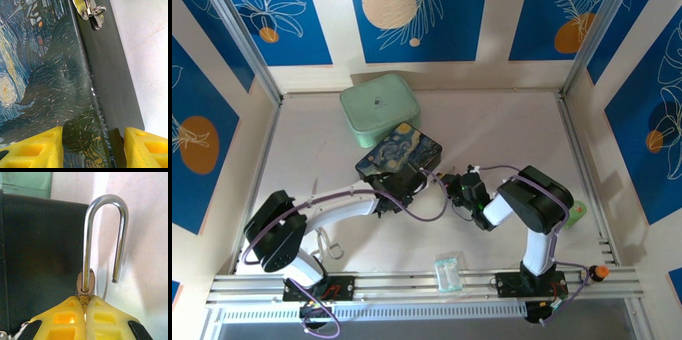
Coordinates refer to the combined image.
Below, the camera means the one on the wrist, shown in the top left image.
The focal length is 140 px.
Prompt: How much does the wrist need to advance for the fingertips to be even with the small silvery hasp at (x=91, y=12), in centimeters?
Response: 2.3 cm

